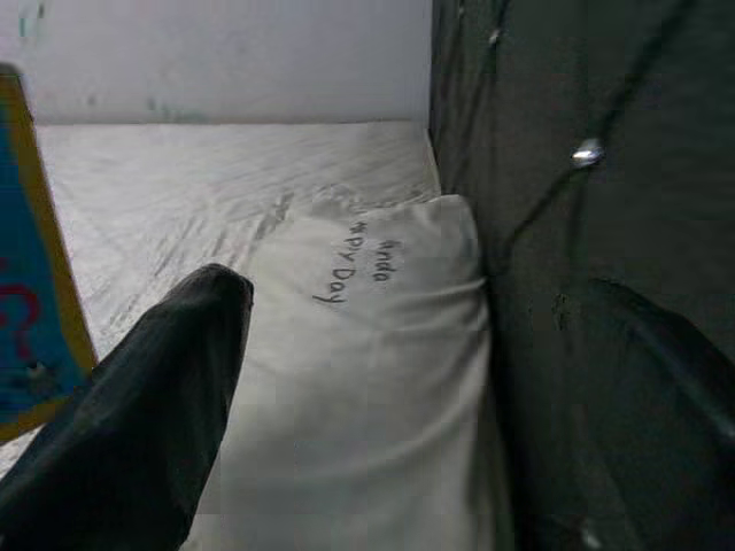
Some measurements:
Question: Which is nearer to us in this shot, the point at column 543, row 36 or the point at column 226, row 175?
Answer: The point at column 543, row 36.

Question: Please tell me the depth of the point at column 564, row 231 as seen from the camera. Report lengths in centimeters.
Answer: 30.0cm.

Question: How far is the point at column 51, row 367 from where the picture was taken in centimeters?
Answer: 26.3cm.

